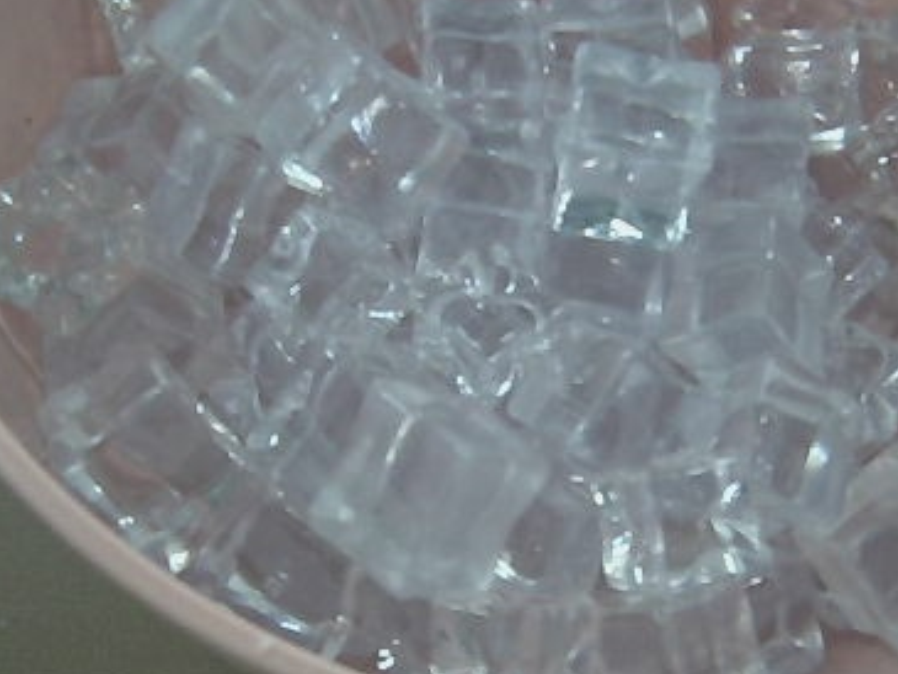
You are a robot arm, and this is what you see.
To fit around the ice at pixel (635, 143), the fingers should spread 2.7 centimeters.
